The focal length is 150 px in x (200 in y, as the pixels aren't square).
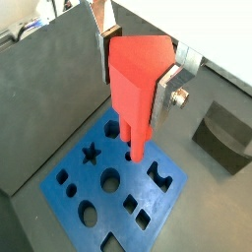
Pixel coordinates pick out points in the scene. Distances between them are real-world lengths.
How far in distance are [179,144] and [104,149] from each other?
0.688 ft

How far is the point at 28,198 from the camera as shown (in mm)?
368

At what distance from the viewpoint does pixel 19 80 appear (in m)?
0.299

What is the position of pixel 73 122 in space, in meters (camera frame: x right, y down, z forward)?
(-0.139, -0.010, 0.431)

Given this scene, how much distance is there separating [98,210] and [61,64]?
0.258 metres

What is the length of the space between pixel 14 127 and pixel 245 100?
65.2 cm

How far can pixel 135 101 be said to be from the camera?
125mm

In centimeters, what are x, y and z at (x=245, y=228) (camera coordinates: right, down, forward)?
(27.3, 17.0, 34.2)

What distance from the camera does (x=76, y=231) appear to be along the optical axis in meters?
0.294

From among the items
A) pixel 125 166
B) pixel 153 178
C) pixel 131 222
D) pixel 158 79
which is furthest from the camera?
pixel 153 178

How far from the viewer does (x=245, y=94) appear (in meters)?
0.503

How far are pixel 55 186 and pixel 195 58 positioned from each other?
12.96 inches

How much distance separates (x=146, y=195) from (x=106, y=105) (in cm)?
24.7

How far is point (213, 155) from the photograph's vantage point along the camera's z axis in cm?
40.6

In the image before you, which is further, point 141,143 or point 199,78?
point 199,78

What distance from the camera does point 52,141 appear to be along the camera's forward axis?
0.403 meters

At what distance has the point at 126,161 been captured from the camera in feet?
1.158

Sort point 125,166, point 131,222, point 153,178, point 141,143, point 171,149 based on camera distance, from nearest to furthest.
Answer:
point 141,143, point 131,222, point 125,166, point 153,178, point 171,149

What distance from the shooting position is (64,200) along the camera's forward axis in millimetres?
318

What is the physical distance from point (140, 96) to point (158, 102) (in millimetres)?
16

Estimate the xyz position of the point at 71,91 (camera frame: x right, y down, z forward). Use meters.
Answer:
(-0.136, -0.069, 0.406)

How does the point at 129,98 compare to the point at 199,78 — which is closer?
the point at 129,98

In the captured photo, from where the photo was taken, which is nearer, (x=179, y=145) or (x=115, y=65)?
(x=115, y=65)
